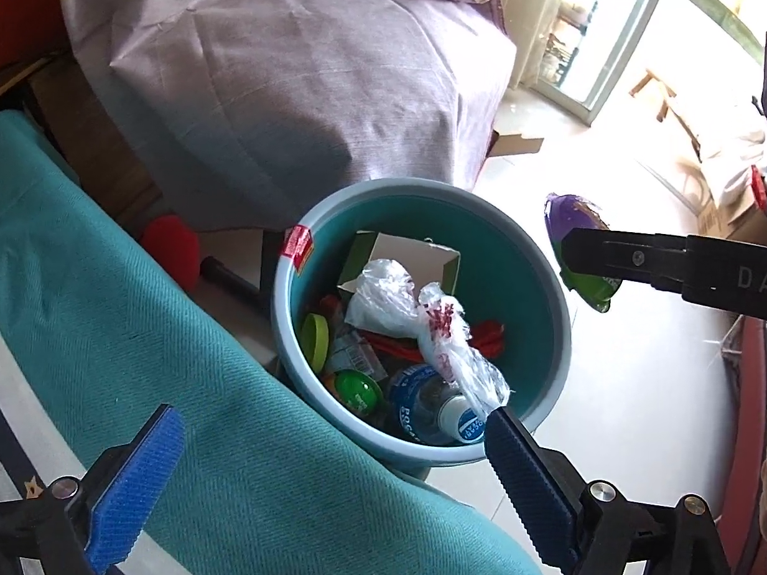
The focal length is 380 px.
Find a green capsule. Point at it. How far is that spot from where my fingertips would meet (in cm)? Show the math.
Where the fingertips would meet: pixel (331, 406), depth ≈ 13.1 cm
Green capsule: pixel (359, 391), depth ≈ 30.8 cm
Ahead = object depth - fingertip depth = 30.8 - 13.1 = 17.7 cm
Right of the fingertips ≈ 2.3 cm
Down from the fingertips ≈ 3.5 cm
Distance = √(ahead² + right² + down²) = √(17.7² + 2.3² + 3.5²) = 18.2 cm
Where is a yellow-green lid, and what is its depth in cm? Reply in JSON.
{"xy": [315, 338], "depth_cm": 31.6}
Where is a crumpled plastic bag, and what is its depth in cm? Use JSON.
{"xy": [424, 325], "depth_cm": 26.5}
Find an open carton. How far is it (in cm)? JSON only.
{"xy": [399, 256], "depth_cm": 31.7}
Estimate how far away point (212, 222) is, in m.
0.492
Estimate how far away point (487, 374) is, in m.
0.243
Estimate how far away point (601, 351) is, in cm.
75.0
